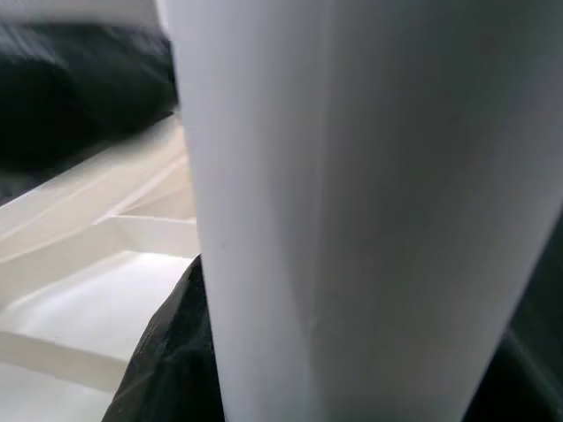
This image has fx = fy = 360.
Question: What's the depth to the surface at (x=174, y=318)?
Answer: 6.3 centimetres.

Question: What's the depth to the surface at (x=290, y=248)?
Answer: 5.0 centimetres.

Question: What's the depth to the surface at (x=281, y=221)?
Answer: 4.9 centimetres.

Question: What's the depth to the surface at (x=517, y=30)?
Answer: 3.7 centimetres.

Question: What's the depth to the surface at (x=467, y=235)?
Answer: 4.8 centimetres.

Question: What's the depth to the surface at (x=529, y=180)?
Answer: 4.6 centimetres.

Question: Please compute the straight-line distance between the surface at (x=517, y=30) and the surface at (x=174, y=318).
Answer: They're about 6.3 centimetres apart.

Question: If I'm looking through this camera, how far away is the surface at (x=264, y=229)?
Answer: Depth: 5.1 centimetres.

